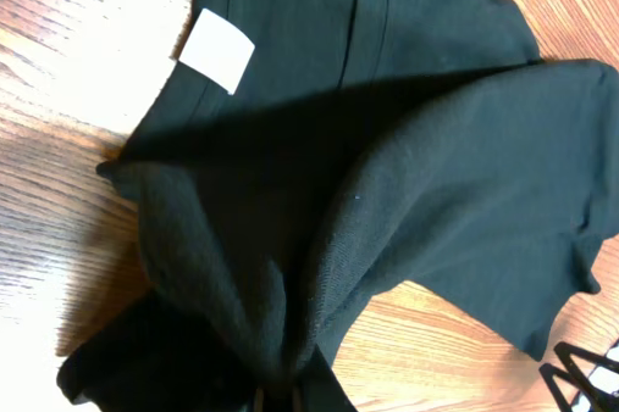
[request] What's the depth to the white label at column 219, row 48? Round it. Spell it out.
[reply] Seven inches
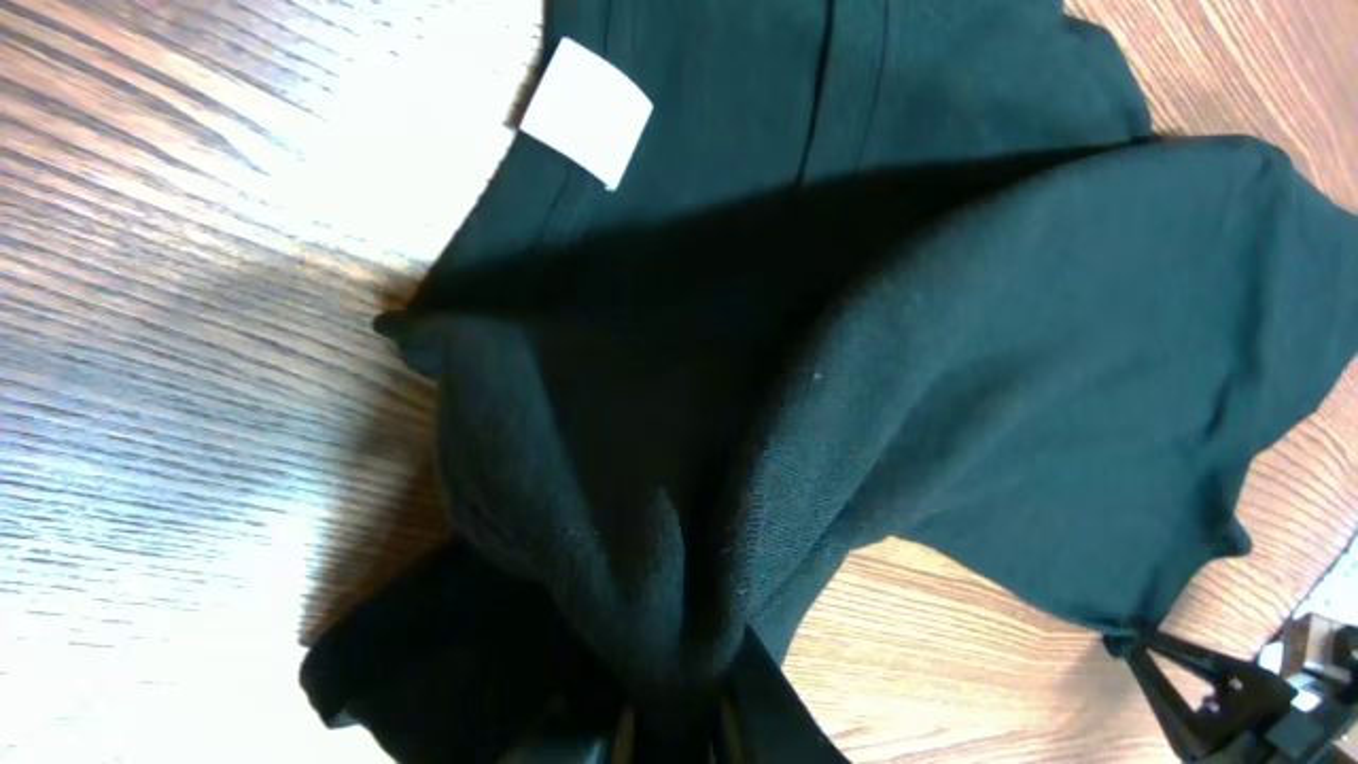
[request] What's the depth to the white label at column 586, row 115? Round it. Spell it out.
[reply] Seven inches
